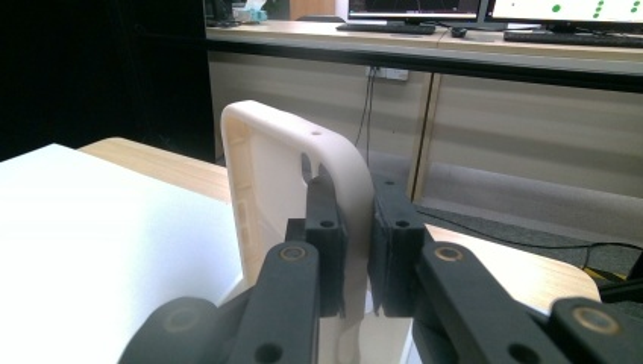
Find the real distance, not the image one, between point (x=326, y=50) and point (x=237, y=59). Report lengths in millimetres. Return JSON. -> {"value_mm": 746}
Quick check: how far is point (x=637, y=147) from point (x=120, y=275) (millimetres)? Return JSON. -> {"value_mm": 1493}
Ranking point (x=326, y=50) and point (x=120, y=275) by distance from the camera, which comes out farther? Return JSON. -> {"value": "point (x=326, y=50)"}
From this vantage point, how far off is point (x=637, y=147) (millimetres)? Return JSON. -> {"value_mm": 1099}
Estimate how far from the lens point (x=111, y=285) is. Report lengths in millimetres. Return JSON. -> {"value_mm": 302}
Give an estimate of the distance between point (x=111, y=285) and point (x=437, y=208). Report lengths in millimetres. Return JSON. -> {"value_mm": 1484}
